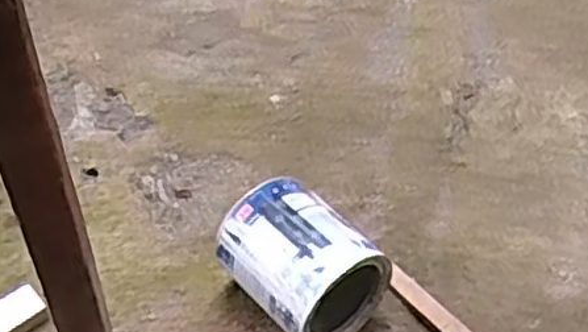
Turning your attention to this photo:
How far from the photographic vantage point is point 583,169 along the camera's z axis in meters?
0.917

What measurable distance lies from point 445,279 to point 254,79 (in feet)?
1.246

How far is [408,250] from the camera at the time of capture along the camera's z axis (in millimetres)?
829

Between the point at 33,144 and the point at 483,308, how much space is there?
0.547 m

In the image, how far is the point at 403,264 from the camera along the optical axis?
0.818 metres

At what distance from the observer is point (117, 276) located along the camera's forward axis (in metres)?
0.798

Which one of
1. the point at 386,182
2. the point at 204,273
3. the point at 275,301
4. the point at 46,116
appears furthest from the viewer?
the point at 386,182

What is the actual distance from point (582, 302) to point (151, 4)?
0.710 metres

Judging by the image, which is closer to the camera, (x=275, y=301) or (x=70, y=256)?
(x=70, y=256)

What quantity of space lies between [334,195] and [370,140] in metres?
0.101

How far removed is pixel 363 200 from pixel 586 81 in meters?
0.377

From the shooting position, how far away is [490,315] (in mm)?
774

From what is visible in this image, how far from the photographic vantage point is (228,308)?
2.554 feet

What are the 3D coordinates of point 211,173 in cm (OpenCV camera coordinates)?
(-9.5, 0.8, 91.7)

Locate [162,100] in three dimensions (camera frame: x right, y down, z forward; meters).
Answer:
(-0.164, -0.081, 1.003)

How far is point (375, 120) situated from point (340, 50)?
0.153 m

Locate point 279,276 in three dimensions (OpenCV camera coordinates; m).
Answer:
(-0.012, 0.095, 0.691)

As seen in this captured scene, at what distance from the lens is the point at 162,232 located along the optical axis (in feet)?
2.764

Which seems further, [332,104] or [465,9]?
[465,9]

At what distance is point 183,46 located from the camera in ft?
3.528

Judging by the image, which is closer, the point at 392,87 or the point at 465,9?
the point at 392,87

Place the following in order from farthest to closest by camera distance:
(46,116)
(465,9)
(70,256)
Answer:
(465,9) > (70,256) > (46,116)

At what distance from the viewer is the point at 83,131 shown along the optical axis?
3.180ft
